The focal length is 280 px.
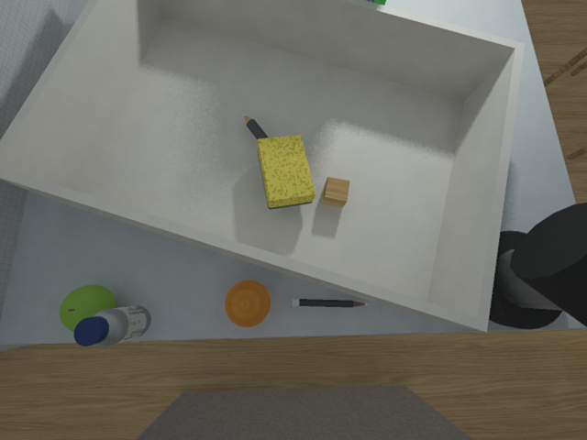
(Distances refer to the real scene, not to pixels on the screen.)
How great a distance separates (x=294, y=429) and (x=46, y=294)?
2.479 feet

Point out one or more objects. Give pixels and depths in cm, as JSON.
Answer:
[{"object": "block", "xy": [336, 192], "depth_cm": 42.5}, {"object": "sponge", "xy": [285, 171], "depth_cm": 41.2}, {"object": "bottle", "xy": [113, 326], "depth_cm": 32.7}, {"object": "pencil", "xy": [326, 302], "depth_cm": 41.2}]

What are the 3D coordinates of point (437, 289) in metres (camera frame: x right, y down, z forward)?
(0.206, 0.099, 0.404)

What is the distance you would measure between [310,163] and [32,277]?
0.454m

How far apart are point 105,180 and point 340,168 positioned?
0.383m

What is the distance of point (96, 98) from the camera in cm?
44.0

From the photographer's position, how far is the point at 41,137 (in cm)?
37.5

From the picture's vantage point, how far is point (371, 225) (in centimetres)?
45.0

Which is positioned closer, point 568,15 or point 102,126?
point 102,126

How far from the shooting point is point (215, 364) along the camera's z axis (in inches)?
46.91

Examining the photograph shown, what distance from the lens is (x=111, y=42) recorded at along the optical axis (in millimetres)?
435

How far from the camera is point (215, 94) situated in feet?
1.633

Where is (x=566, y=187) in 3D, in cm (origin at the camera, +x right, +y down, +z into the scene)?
(46.3, -5.5, 47.9)

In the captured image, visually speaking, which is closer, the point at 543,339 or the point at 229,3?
the point at 229,3

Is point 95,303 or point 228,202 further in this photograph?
point 228,202

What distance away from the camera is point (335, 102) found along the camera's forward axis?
0.502 metres

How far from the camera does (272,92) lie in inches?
19.79

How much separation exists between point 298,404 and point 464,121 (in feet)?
3.356
